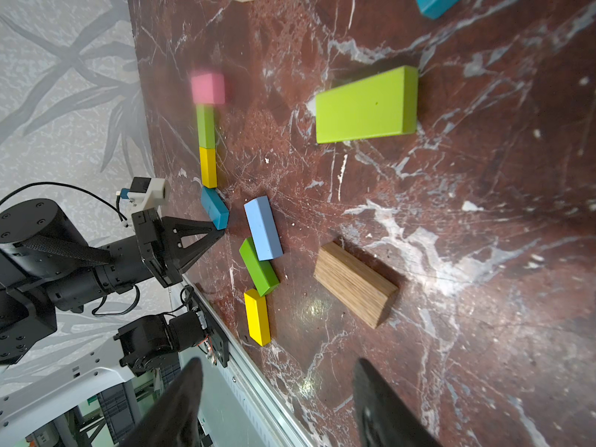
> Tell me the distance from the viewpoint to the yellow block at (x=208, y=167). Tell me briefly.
About 33.0 cm from the camera.
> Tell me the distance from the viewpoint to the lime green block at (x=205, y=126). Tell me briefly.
About 31.1 cm from the camera.
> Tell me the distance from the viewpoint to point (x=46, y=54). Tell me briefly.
About 46.2 cm from the camera.
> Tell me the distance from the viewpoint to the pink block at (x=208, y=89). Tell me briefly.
About 27.8 cm from the camera.
